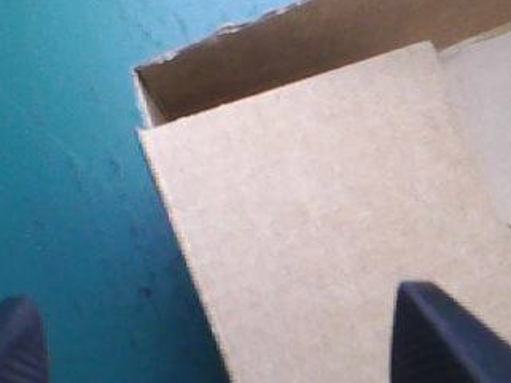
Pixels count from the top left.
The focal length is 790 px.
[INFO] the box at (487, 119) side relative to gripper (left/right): Right
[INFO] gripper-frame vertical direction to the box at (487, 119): Down
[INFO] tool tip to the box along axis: 0.191 m
